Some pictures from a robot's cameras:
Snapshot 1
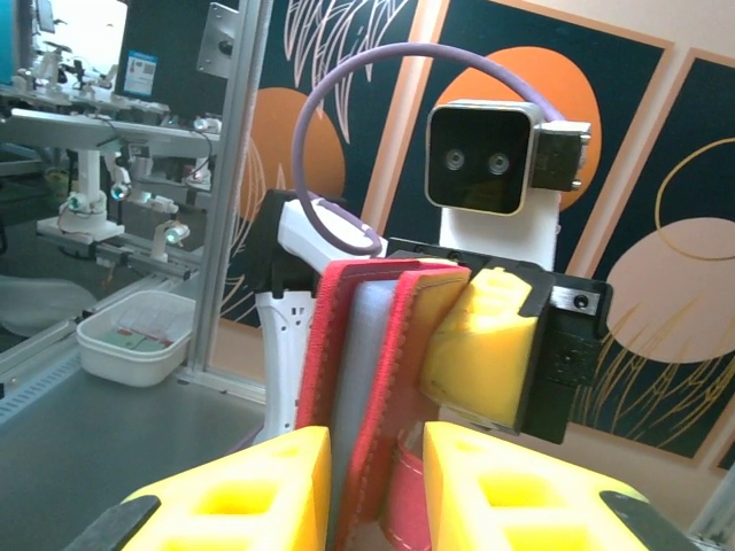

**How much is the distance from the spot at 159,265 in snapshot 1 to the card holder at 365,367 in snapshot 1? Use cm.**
Somewhere around 123.1 cm.

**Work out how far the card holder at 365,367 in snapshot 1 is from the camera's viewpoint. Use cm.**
Close to 9.5 cm.

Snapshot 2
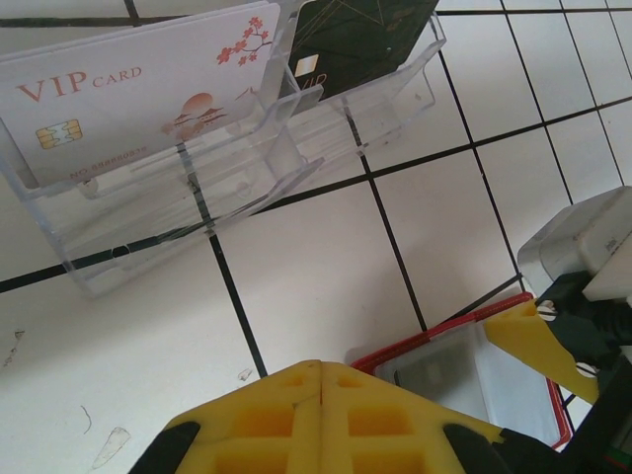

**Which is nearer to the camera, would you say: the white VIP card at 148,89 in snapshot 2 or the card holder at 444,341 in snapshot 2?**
The white VIP card is nearer the lens.

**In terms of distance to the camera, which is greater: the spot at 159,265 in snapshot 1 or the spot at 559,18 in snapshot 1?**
It would be the spot at 159,265 in snapshot 1.

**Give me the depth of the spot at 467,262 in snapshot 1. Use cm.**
19.1 cm from the camera.

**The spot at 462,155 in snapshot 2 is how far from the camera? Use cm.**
Roughly 27.1 cm.

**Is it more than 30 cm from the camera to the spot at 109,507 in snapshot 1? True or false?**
true

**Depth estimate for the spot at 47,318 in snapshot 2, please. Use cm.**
14.5 cm or so.

